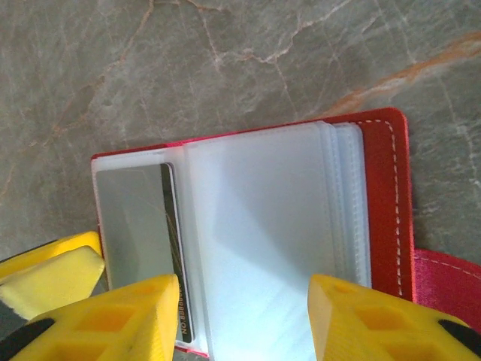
For alignment with the small red leather-look folding wallet @ (249, 212), what lateral step should the arm take?
Answer: right: 0.002 metres
how much further does the gripper need to advance to be level with the small red leather-look folding wallet @ (249, 212)
Answer: about 0.019 metres
Looking at the wrist feed, should the fingers be moved up or down to point at the small red leather-look folding wallet @ (249, 212)?
Answer: up
